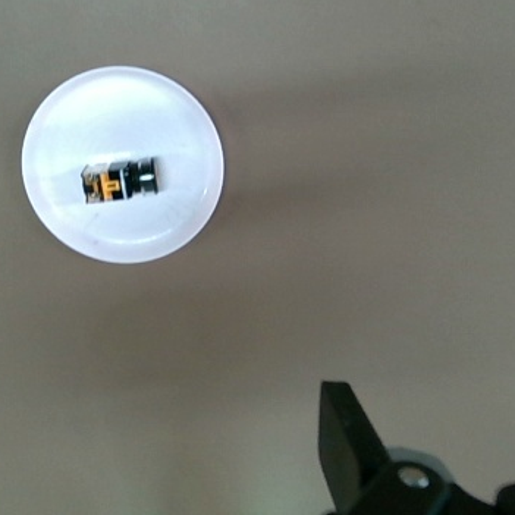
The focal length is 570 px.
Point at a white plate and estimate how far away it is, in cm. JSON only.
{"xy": [112, 113], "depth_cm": 51.8}
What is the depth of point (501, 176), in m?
0.539
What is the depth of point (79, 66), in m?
0.512
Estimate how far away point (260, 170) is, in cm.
53.8
